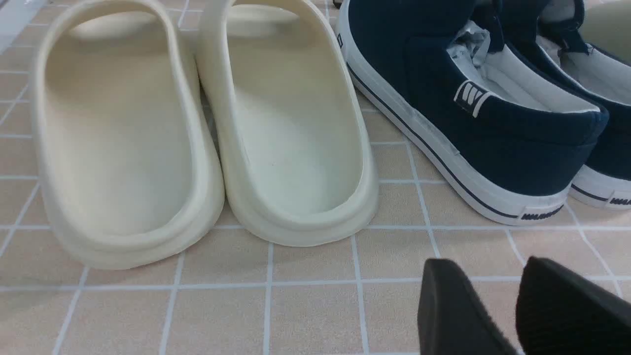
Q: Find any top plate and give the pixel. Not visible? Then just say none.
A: none
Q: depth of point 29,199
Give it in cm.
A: Roughly 35.0 cm.
